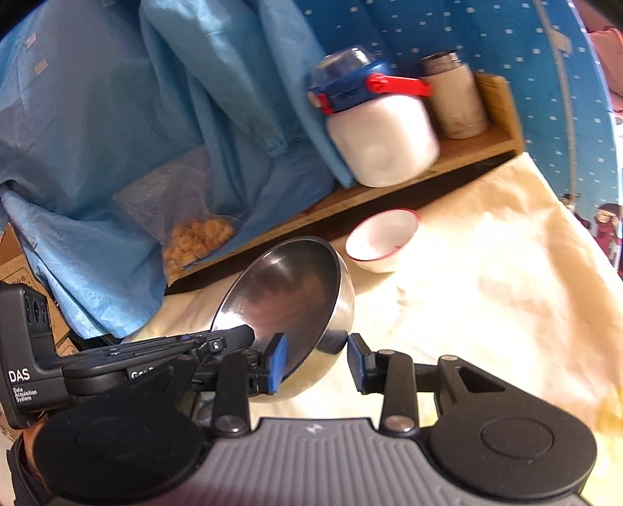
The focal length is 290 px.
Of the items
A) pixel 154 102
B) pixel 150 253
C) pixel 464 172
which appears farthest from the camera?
pixel 150 253

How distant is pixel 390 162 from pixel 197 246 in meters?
0.33

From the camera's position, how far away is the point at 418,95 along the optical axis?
0.25m

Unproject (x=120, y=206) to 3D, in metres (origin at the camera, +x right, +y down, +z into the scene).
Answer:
(-0.385, -0.125, 0.468)

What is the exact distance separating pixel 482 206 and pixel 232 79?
0.32m

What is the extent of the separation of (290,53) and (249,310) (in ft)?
0.88

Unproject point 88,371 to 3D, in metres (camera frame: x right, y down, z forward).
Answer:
(-0.115, 0.052, 0.106)

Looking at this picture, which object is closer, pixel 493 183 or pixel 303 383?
pixel 303 383

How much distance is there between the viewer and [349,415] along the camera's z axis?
20.6 centimetres

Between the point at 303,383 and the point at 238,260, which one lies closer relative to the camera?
the point at 303,383

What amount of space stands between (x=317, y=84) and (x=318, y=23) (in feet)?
0.43

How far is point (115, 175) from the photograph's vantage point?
1.353 feet

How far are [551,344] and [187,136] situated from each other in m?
0.54

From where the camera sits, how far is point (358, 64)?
0.773ft

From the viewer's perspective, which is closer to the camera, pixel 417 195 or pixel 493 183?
pixel 493 183

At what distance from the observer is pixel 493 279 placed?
0.720 feet

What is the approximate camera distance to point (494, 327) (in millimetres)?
189

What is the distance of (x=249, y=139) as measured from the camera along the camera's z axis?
400 mm

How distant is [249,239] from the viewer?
0.41 metres

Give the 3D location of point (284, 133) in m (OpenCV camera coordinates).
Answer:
(-0.040, -0.175, 0.341)

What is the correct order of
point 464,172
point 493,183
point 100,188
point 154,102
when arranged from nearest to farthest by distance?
point 493,183, point 464,172, point 154,102, point 100,188

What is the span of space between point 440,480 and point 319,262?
0.529 feet

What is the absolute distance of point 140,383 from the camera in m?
0.07
